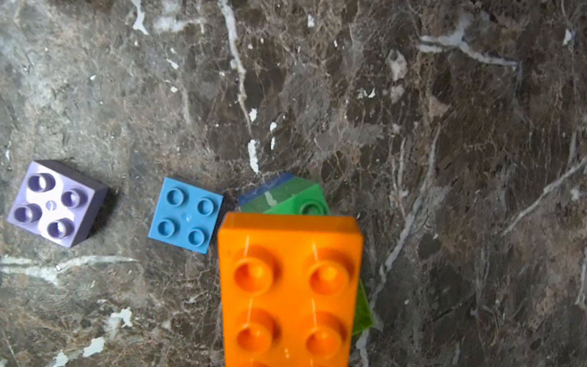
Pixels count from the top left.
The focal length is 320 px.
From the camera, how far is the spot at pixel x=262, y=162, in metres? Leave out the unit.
0.193
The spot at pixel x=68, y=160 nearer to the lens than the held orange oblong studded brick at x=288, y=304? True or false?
false
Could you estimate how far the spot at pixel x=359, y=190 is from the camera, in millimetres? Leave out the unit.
207
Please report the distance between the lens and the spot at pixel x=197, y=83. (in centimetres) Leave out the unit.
18.2
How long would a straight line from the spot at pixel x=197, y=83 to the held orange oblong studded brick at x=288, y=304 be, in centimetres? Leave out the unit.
14.5
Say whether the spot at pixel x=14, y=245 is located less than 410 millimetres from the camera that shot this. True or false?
true
